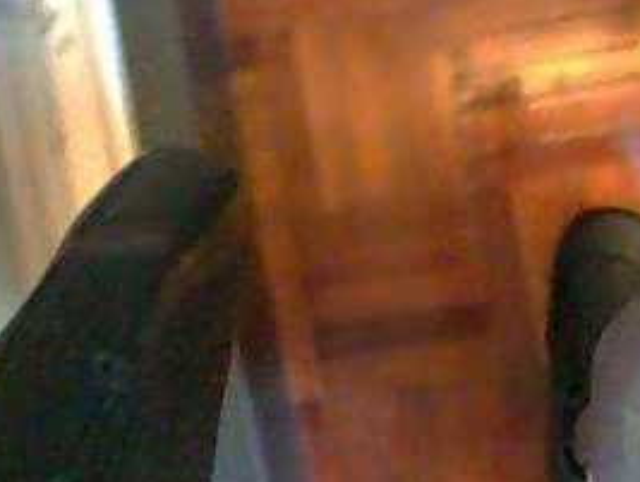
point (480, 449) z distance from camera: 26.6 inches
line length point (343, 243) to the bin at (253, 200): not in the image
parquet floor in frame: yes
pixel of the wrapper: not visible
